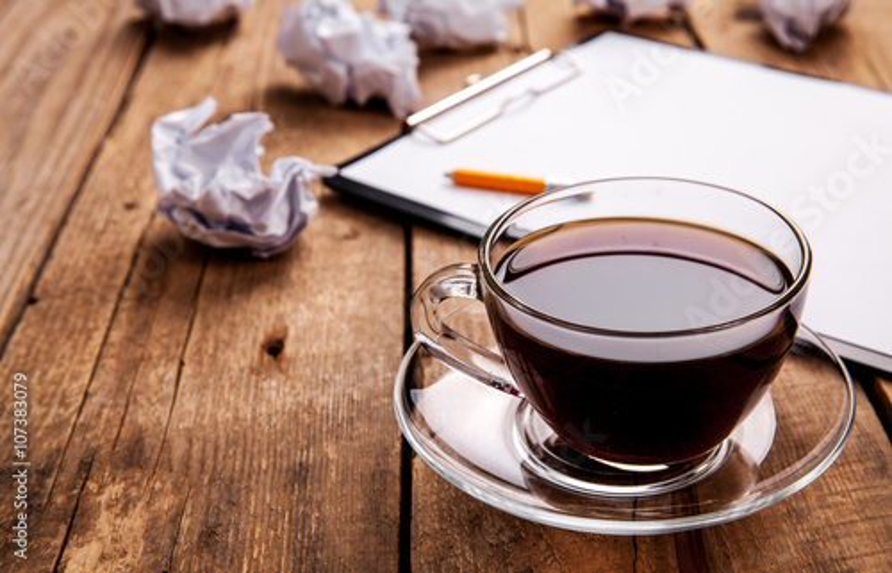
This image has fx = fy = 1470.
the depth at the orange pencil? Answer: 63.5 cm.
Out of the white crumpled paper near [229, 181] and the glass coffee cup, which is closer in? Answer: The glass coffee cup.
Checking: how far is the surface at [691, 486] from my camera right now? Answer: 45.6 cm.
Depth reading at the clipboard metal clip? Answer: 73.3 cm.
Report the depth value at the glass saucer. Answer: 45.2 cm.
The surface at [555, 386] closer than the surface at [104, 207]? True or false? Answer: True.
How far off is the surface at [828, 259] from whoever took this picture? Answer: 57.7 cm.
